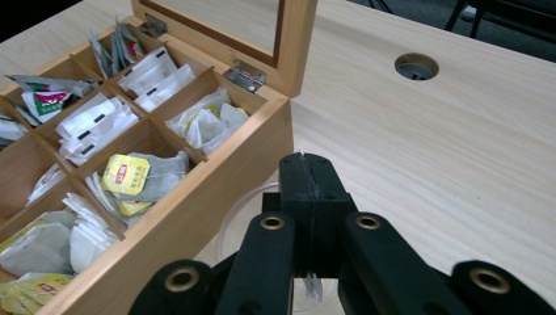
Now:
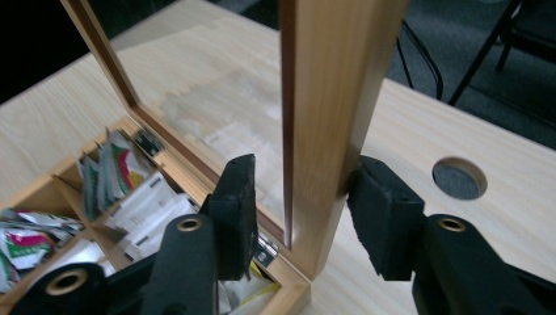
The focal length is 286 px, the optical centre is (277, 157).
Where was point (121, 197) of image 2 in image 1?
[131, 63]
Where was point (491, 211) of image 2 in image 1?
[440, 86]
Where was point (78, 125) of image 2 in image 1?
hidden
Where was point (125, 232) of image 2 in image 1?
[136, 96]
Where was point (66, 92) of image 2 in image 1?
[67, 27]
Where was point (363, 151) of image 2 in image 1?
[337, 53]
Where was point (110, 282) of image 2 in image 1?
on the gripper
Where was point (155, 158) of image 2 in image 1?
[159, 38]
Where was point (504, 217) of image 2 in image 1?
[451, 89]
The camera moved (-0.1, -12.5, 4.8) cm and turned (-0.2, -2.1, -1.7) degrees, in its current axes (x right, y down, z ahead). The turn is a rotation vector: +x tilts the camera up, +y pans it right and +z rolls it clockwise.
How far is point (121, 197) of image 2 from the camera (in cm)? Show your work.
Match in image 1: (131, 63)
Lens distortion: small
Without the rotation = (131, 63) rotated by (0.2, 2.1, 1.7) degrees = (147, 59)
Shift in y = 59 − 197 = -138 px
Pixels from centre = 59 − 157 = -98 px
Depth = (focal length × move down − pixels from centre × move ahead) ÷ shift = (286 × (-12.5) − (-98) × 4.8) ÷ (-138) = (-3575 − (-470.4)) ÷ (-138) = -3104.6 ÷ (-138) = 22.5 cm
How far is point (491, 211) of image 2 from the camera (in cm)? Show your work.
Match in image 1: (440, 86)
Lens distortion: small
Without the rotation = (440, 86) rotated by (0.2, 2.1, 1.7) degrees = (456, 88)
Shift in y = 88 − 211 = -123 px
Pixels from centre = 88 − 157 = -69 px
Depth = (focal length × move down − pixels from centre × move ahead) ÷ shift = (286 × (-12.5) − (-69) × 4.8) ÷ (-123) = (-3575 − (-331.2)) ÷ (-123) = -3243.8 ÷ (-123) = 26.4 cm
